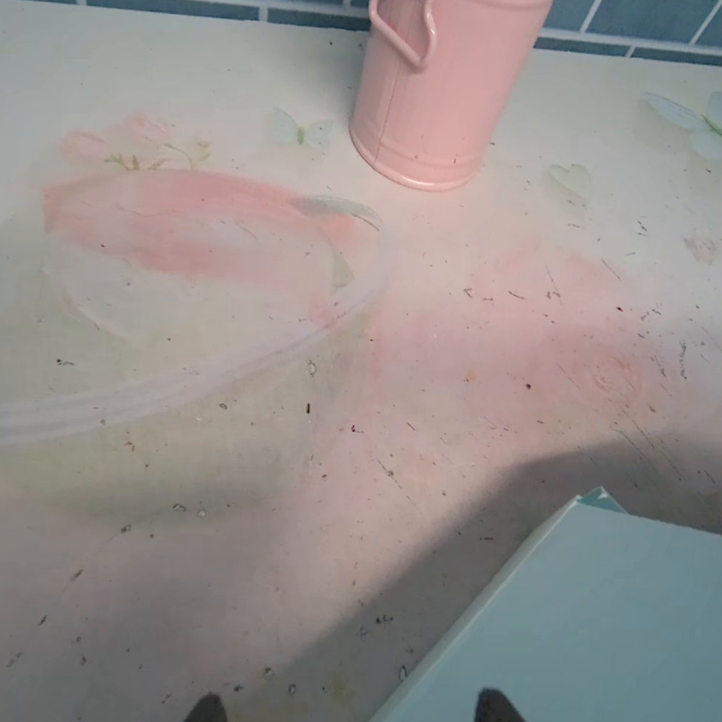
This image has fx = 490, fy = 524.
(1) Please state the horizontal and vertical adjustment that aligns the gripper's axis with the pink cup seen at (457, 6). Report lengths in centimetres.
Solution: 5.7 right, 15.2 up
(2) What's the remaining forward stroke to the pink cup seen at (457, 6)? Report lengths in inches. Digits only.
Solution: 9.3
